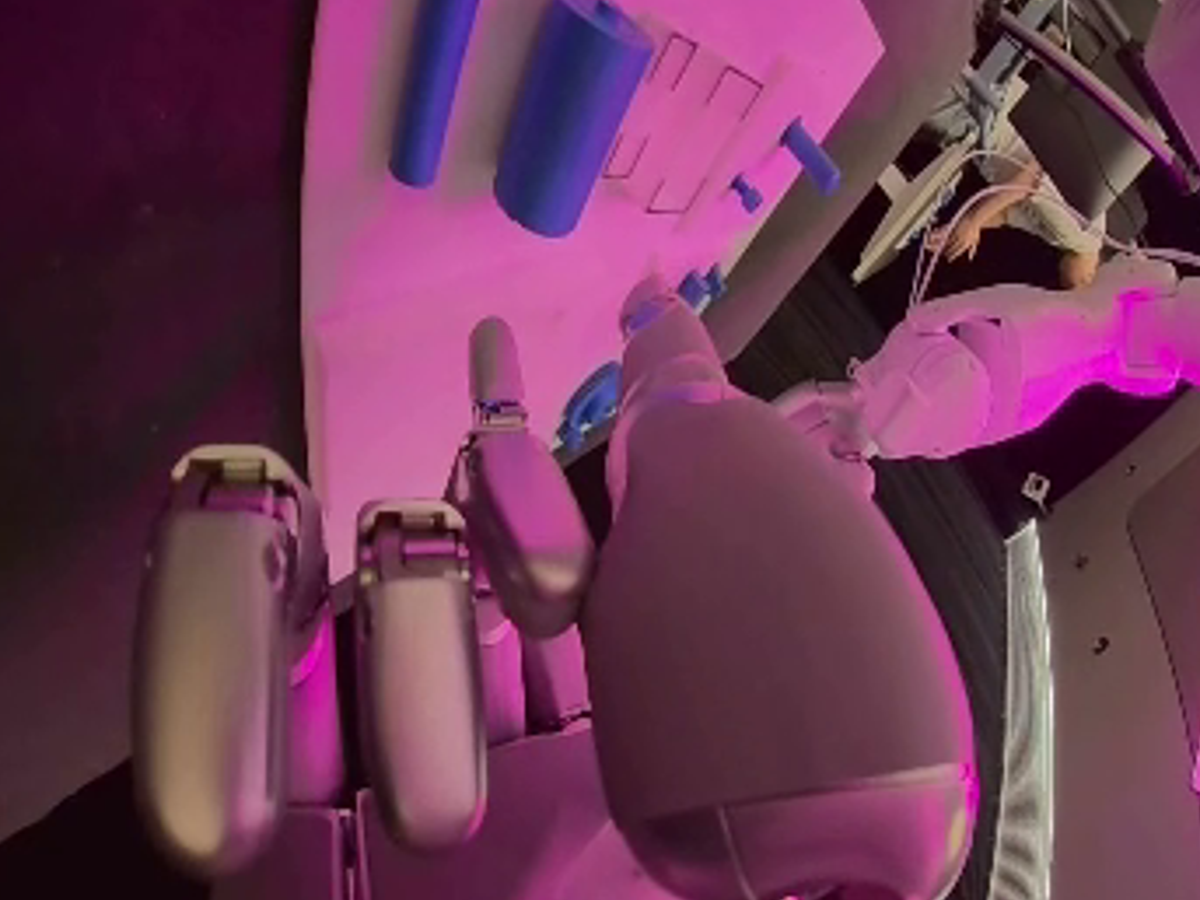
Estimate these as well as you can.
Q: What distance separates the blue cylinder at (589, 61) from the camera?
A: 4.3 in
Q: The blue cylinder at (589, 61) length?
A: 2.4 in
